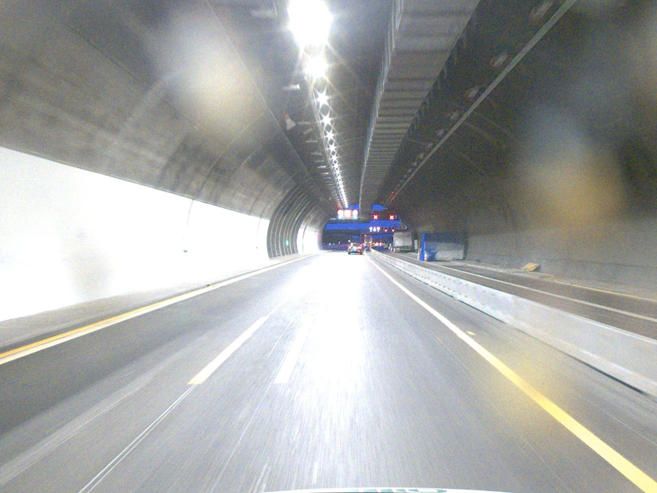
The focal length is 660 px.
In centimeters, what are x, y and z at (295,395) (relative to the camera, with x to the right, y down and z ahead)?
(-33, 143, 675)

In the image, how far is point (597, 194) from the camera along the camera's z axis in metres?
26.7

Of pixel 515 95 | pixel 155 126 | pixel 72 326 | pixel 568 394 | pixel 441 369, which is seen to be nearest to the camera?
pixel 568 394

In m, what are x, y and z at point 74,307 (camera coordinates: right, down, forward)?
(-5.62, 1.28, 15.03)

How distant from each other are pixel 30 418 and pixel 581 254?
27.1 m

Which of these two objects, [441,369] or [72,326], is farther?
[72,326]

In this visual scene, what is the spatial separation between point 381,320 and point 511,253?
3044 centimetres

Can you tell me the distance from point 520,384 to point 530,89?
19200 mm

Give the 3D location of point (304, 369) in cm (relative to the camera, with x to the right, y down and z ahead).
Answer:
(-29, 144, 820)

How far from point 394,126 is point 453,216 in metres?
35.0

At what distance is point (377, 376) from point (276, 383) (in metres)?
1.20

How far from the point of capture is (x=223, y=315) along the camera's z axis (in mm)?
13975

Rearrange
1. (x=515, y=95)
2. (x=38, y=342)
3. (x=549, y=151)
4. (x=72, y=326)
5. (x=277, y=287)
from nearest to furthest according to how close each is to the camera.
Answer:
(x=38, y=342), (x=72, y=326), (x=277, y=287), (x=515, y=95), (x=549, y=151)

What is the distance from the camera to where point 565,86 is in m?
22.1

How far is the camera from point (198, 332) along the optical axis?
11.3 metres

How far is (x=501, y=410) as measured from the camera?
20.5 feet

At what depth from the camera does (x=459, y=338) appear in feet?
34.6

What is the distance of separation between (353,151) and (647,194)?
1140 inches

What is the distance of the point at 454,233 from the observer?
190ft

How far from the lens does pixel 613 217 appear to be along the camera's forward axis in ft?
84.0

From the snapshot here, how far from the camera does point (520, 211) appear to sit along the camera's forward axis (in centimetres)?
3895

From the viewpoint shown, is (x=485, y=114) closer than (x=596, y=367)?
No

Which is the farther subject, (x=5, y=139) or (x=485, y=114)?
(x=485, y=114)
